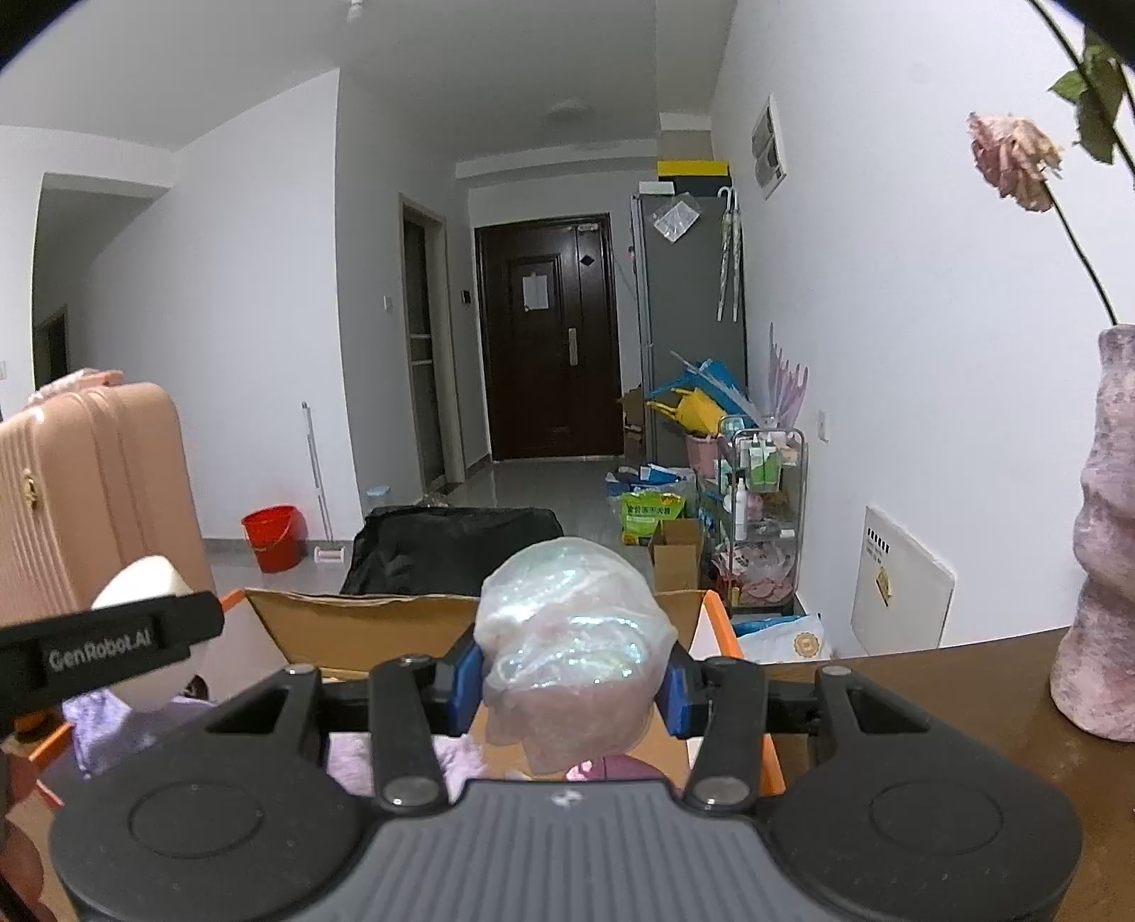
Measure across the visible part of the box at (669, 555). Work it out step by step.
Real size ~ 18.6 cm
Opposite edges: (650, 555), (701, 555)
Apparent size = 701 - 650 = 51 px
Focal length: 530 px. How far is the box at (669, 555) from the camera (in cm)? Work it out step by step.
Distance = focal length * real size / apparent size = 530 * 18.6 / 51 = 193.3 cm
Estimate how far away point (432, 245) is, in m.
3.526
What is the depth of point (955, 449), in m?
0.732
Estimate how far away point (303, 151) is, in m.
2.021
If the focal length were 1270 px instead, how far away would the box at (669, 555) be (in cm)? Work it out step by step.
Distance = focal length * real size / apparent size = 1270 * 18.6 / 51 = 463.2 cm
